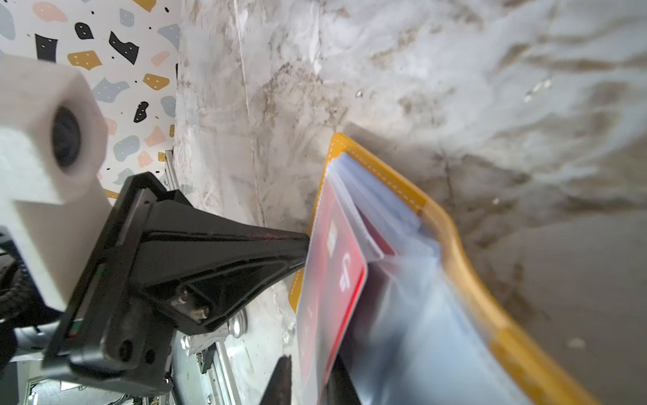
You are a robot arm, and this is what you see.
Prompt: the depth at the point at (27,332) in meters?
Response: 0.125

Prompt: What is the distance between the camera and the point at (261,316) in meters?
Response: 0.209

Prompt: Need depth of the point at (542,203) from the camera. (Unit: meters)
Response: 0.072

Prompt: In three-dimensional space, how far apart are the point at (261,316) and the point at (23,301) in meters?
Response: 0.136

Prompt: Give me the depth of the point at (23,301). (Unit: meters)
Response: 0.122

